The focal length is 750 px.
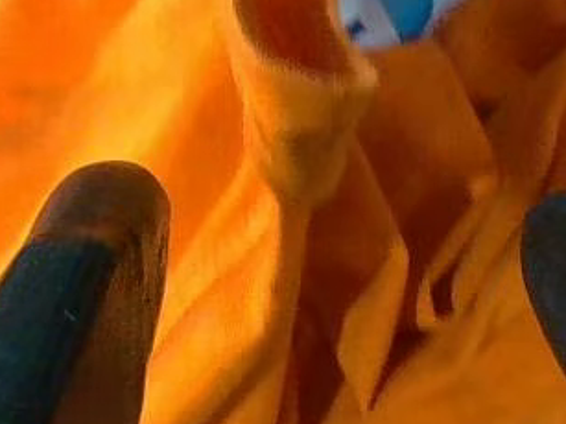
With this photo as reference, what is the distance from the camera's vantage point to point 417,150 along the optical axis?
0.573 feet

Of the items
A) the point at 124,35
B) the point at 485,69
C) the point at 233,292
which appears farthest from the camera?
the point at 485,69

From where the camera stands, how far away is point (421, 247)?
0.557 feet

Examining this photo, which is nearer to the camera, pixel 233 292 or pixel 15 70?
pixel 233 292

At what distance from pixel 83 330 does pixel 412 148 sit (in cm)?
12.1

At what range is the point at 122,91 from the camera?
155mm

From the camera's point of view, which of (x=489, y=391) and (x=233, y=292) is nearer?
(x=233, y=292)

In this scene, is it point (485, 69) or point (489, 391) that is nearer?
point (489, 391)

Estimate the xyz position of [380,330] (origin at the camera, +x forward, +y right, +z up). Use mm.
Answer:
(161, 21, -26)

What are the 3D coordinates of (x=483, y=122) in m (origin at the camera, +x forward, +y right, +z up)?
(0.189, 0.052, 0.023)

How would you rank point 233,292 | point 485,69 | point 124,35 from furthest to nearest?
point 485,69, point 124,35, point 233,292

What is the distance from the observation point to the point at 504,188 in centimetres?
16.9

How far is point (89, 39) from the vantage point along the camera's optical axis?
0.519ft

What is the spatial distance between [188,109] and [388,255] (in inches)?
2.06

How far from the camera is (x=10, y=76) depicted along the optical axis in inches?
6.24

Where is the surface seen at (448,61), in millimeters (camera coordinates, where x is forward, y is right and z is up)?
(178, 40, 37)

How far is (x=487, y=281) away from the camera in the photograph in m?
0.163

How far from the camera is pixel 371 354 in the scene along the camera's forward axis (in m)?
0.162

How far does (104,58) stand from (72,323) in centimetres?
10.4

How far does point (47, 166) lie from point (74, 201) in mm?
86

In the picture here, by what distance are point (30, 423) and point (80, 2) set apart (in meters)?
0.116

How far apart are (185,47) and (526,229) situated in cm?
7.7

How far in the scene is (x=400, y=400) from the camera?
0.549ft
